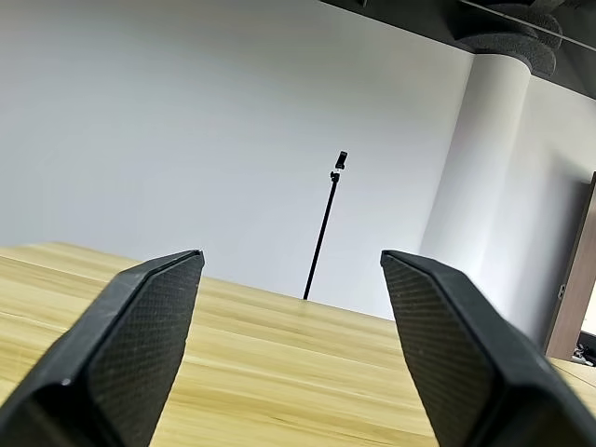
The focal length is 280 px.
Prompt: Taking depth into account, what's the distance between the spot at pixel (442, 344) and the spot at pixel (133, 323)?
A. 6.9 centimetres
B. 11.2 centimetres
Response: A

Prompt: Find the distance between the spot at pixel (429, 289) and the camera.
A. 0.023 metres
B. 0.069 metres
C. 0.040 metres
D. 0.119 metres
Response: B

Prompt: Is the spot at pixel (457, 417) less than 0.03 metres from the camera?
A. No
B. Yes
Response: A

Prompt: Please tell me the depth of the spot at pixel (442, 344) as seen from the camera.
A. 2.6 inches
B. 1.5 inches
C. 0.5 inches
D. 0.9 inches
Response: A

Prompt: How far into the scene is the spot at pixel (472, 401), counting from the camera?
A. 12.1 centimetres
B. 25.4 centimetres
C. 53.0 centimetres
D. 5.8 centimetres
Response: D

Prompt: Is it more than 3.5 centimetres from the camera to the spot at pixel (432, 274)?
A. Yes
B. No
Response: A

